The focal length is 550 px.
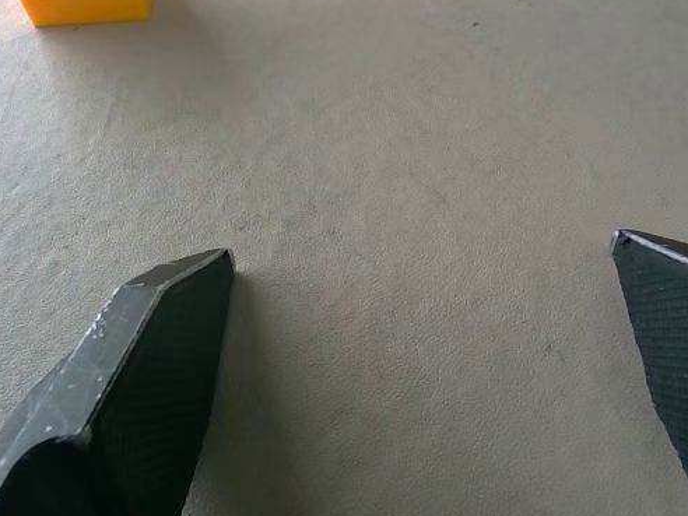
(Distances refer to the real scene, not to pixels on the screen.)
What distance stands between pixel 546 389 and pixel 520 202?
0.130 ft

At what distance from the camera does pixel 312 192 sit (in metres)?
0.114

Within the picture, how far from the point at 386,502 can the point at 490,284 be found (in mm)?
41

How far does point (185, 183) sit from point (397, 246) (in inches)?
1.84

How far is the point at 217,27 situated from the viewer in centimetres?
14.9

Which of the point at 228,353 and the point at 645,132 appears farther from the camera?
the point at 645,132

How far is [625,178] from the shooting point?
0.116 meters

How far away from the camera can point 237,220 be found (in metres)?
0.111

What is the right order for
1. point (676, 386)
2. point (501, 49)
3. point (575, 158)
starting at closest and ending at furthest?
point (676, 386), point (575, 158), point (501, 49)

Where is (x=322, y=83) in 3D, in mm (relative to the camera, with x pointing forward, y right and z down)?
(134, -5, -43)

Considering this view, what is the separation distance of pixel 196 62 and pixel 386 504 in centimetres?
11.3

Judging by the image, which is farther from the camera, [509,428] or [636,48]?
[636,48]

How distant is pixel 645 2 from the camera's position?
155 millimetres

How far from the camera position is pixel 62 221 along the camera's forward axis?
0.112 meters

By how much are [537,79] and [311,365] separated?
9.2 cm

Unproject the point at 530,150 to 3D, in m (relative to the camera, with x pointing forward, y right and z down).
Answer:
(0.118, 0.041, -0.024)

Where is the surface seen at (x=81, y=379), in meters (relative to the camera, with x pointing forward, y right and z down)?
(0.063, -0.029, 0.014)

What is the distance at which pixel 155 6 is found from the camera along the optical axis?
157 mm

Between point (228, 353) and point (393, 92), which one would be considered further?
point (393, 92)

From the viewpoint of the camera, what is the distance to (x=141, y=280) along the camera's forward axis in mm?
83

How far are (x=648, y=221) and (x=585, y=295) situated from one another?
28 millimetres

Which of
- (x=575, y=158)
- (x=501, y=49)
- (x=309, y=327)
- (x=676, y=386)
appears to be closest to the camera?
(x=676, y=386)

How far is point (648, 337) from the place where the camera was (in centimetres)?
8.7
